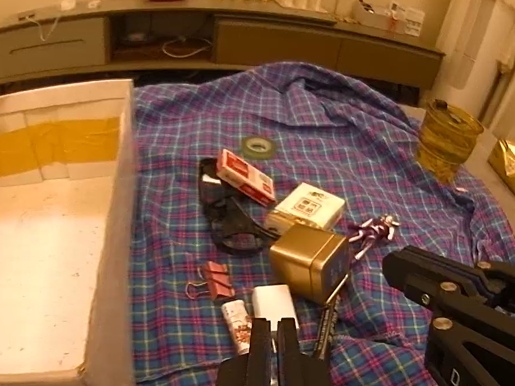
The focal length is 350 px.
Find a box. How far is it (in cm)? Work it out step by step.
Pixel: (308, 205)
Edges: (280, 202), (333, 227)
Apparent size = √((333 − 280)² + (227 − 202)²) = 59 px
Actual size ≈ 5.9 cm
Depth = focal length × actual size ÷ apparent size = 350 × 5.9 ÷ 59 = 35.0 cm
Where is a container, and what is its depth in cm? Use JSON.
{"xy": [448, 135], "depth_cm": 41.1}
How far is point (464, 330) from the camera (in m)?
0.099
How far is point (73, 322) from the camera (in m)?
0.257
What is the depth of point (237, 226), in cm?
32.7
